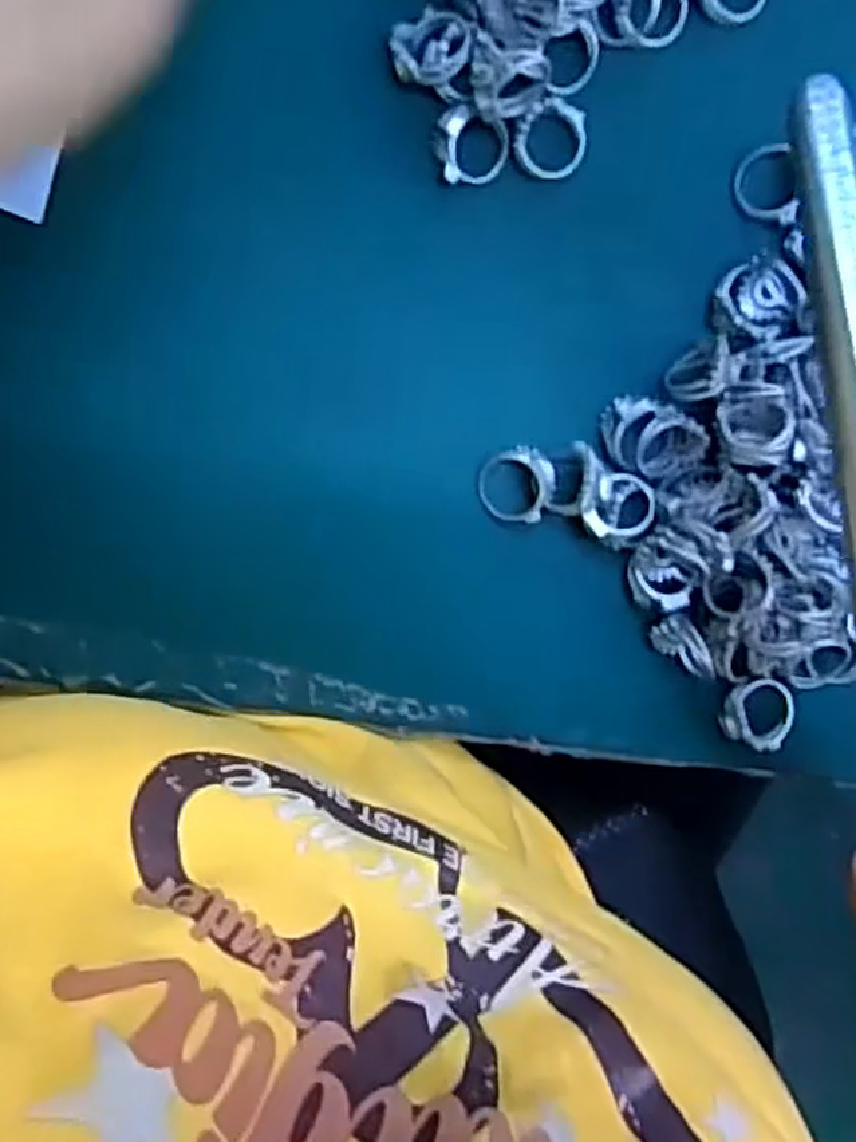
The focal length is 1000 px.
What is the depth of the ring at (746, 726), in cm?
32.3
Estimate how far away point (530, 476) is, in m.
0.303
